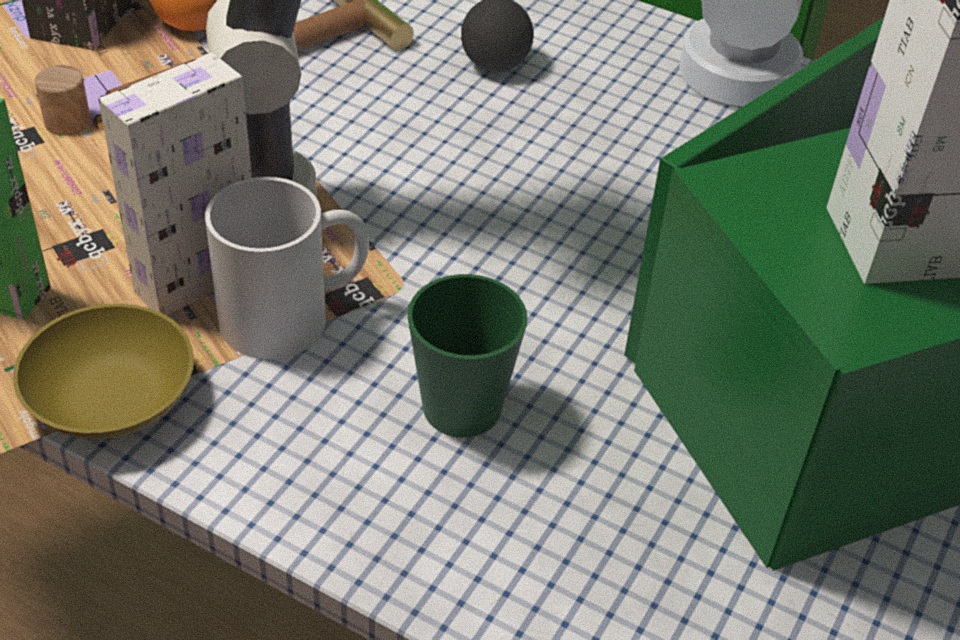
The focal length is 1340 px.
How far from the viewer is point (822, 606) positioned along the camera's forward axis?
0.837 m

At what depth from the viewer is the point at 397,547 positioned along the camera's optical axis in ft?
2.799

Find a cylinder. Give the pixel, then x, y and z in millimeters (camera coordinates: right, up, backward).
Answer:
(63, 100), at (-345, 182, -1106)

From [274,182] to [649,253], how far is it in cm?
26.8

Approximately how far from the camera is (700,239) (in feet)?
2.720

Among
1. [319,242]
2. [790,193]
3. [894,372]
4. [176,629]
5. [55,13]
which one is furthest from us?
[176,629]

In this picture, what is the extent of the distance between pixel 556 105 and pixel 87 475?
1.760ft

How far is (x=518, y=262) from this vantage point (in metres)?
1.049

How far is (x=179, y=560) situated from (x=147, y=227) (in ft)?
3.191

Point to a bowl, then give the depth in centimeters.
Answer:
[103, 370], 94.1 centimeters

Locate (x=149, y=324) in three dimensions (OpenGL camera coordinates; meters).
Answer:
(-0.234, -0.003, -0.946)

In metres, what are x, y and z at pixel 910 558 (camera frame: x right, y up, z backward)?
(0.279, -0.155, -0.867)

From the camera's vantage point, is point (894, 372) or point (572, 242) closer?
point (894, 372)

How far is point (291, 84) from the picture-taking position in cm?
96.1

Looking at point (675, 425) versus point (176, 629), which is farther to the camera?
point (176, 629)

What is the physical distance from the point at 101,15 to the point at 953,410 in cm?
82.6

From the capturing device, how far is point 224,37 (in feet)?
3.089

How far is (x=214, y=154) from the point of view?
92.7cm

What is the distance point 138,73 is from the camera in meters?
1.200
